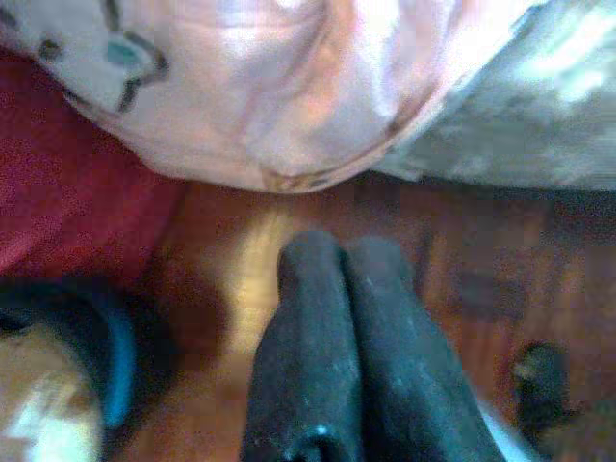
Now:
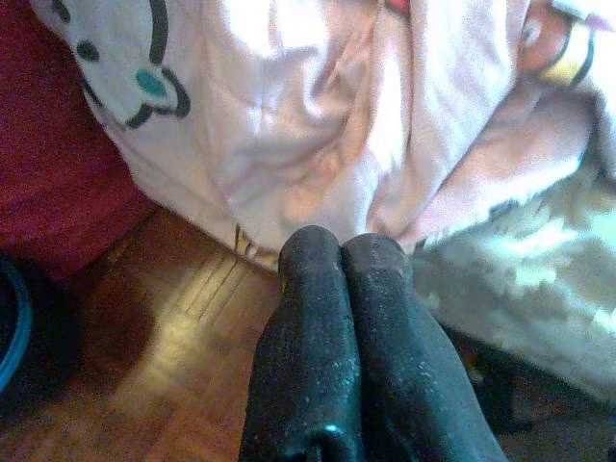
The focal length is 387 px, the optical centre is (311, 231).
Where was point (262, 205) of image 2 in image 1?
[276, 132]
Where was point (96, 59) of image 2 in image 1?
[59, 54]
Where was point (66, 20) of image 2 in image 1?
[16, 26]
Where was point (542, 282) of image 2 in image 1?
[591, 91]
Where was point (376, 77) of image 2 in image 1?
out of view
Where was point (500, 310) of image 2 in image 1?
[552, 144]
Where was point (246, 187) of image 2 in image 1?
[254, 120]
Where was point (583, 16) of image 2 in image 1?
out of view
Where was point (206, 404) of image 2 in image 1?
hidden
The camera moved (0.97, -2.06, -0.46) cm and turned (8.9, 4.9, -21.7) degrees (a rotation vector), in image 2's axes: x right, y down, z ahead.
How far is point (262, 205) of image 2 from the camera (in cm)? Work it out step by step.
Match in image 1: (276, 132)
Lens distortion: small
With the camera's turn undone = (276, 132) rotated by (-8.9, -4.9, 21.7) degrees = (272, 180)
Shift in y = 180 - 205 = -25 px
Pixels from centre = 180 - 231 = -51 px
Depth = (focal length * move down - pixels from centre * move ahead) / shift = (387 * (-2.06) - (-51) * (-0.46)) / (-25) = (-797.22 - 23.46) / (-25) = -820.68 / (-25) = 32.8 cm
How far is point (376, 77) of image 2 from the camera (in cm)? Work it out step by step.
Match in image 1: out of view, so can't triangulate
Depth by eye ~ 23.3 cm
